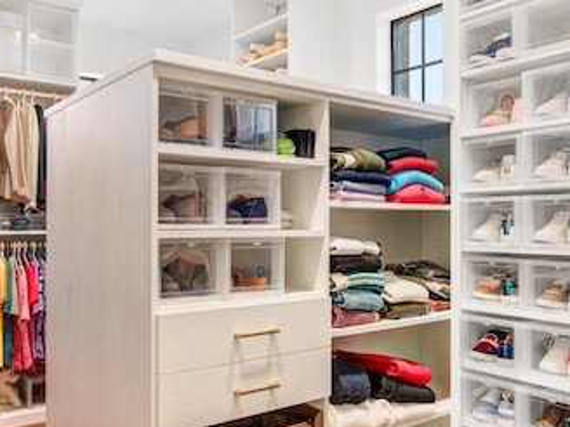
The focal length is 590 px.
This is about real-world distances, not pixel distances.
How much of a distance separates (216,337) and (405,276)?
45.1 inches

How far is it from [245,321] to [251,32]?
8.30 feet

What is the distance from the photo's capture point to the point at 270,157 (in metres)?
1.85

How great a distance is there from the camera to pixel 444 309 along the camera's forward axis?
252 centimetres

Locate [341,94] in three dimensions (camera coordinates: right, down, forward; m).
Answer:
(0.18, -0.40, 2.04)

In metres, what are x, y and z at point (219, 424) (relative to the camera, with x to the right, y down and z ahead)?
(-0.20, 0.65, 1.82)

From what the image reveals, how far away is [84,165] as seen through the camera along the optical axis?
193cm

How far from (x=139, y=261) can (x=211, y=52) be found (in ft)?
12.2

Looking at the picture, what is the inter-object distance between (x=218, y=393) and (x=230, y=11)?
132 inches

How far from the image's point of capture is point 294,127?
83.1 inches

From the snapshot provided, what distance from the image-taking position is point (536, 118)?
88.0 inches

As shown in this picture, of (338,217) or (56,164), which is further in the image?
(338,217)

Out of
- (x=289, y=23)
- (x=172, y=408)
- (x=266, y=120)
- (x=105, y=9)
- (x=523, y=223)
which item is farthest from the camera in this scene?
(x=105, y=9)

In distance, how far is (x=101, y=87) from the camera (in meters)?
1.81

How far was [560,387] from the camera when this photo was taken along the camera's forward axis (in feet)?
7.09

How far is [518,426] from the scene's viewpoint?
7.52 feet

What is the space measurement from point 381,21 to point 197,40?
7.03 ft

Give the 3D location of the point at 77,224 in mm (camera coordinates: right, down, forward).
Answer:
(-719, 39, 1975)

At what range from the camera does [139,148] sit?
161 cm

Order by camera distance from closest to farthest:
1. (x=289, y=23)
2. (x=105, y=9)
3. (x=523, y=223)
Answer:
(x=523, y=223), (x=289, y=23), (x=105, y=9)

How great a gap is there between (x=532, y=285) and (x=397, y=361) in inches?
22.4

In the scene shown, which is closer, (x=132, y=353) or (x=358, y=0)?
(x=132, y=353)

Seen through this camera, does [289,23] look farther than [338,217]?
Yes
